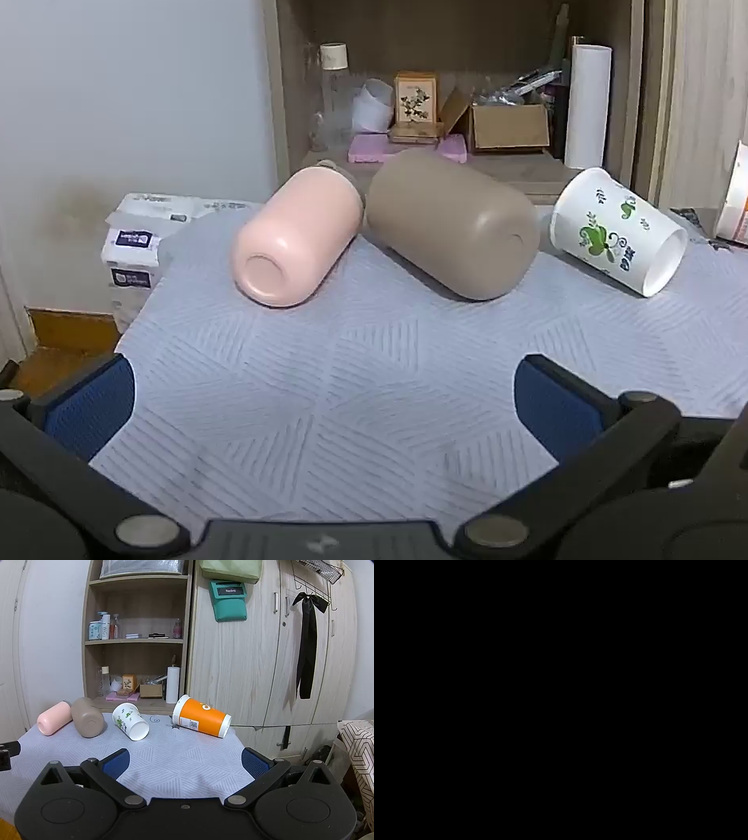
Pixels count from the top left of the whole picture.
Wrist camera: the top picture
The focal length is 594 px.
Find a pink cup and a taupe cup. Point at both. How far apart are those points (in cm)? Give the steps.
Pink cup: pixel (295, 236), depth ≈ 35.5 cm
Taupe cup: pixel (455, 223), depth ≈ 34.6 cm
Offset across the image ≈ 9.5 cm
Depth offset = 35.5 - 34.6 = 0.9 cm
Straight-line distance = √(offset across the image² + depth offset²) = √(9.5² + 0.9²) = 9.5 cm
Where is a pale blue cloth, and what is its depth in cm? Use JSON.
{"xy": [391, 382], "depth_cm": 30.0}
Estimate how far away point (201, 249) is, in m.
0.457
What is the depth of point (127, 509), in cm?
6.5
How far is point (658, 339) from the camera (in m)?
0.307
